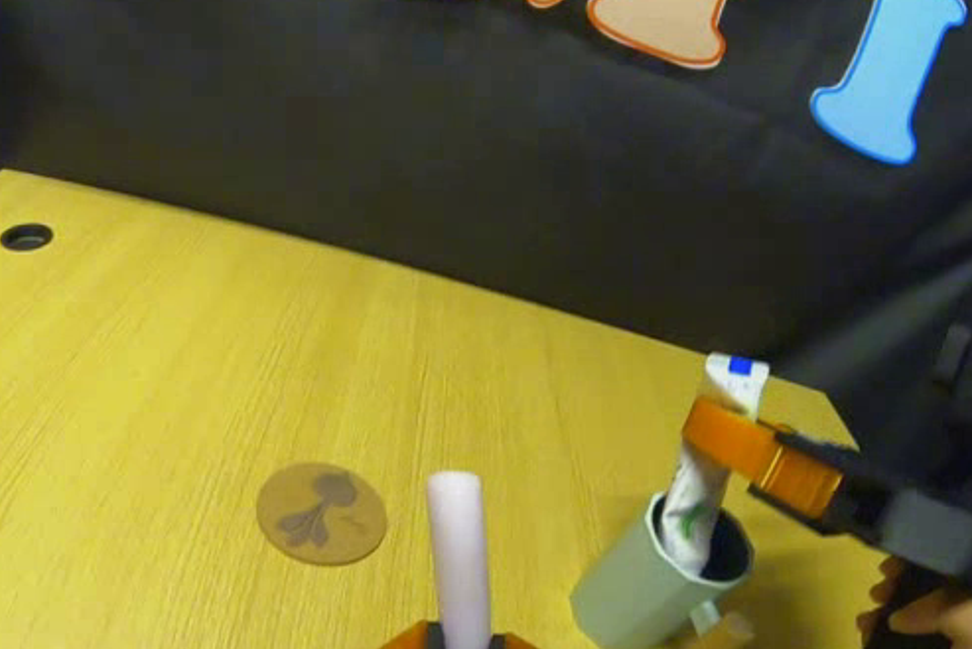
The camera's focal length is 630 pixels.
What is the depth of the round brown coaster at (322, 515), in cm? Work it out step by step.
Real size ≈ 8.3 cm
Edge pixels: (254, 508), (388, 521)
Size in the image = √((388 - 254)² + (521 - 508)²) = 135 px
Distance from the camera = focal length × real size / size in the image = 630 × 8.3 / 135 = 38.7 cm
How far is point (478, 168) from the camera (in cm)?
60.3
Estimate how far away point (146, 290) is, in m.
0.503
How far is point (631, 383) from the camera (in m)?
0.631
